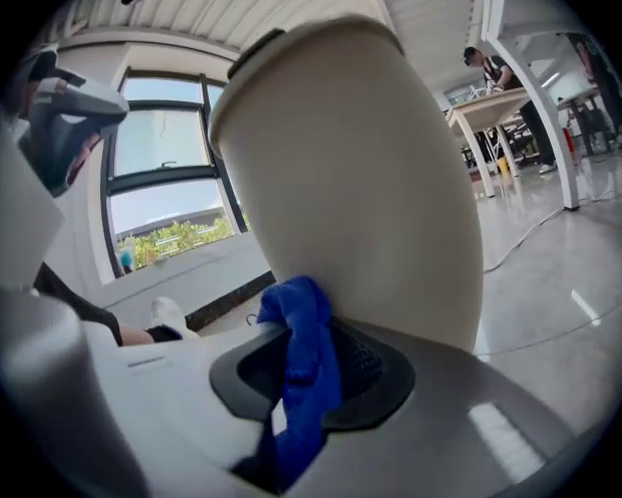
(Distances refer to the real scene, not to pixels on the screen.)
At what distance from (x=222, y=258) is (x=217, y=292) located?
0.185 metres

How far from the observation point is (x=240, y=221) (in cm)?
114.1

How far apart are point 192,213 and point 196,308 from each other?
0.737 m

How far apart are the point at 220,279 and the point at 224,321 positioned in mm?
222

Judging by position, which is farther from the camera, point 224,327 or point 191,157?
point 191,157

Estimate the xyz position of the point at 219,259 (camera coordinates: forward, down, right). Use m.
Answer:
(0.756, 0.059, -0.498)

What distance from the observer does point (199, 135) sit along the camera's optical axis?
1018mm

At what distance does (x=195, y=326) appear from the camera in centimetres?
59.1

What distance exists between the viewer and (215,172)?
42.35 inches

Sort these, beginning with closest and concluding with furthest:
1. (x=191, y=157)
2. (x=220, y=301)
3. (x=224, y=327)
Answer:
1. (x=224, y=327)
2. (x=220, y=301)
3. (x=191, y=157)

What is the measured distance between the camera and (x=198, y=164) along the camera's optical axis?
3.317 feet

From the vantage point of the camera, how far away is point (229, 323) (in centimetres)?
60.3

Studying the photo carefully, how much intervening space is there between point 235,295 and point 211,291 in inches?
5.24

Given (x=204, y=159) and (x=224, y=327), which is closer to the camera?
(x=224, y=327)

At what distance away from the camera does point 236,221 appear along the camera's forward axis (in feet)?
3.662

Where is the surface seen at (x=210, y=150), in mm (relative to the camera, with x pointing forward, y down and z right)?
(1041, -853, -885)

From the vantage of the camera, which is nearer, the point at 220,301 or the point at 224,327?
the point at 224,327

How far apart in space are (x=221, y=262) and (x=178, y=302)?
298 millimetres

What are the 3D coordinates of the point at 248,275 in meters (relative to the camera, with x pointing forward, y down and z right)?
(0.860, 0.159, -0.371)

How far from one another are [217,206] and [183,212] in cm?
27.6

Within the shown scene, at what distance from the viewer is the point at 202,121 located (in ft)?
3.246

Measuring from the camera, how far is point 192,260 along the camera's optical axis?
654 millimetres

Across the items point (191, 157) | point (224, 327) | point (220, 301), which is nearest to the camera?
point (224, 327)
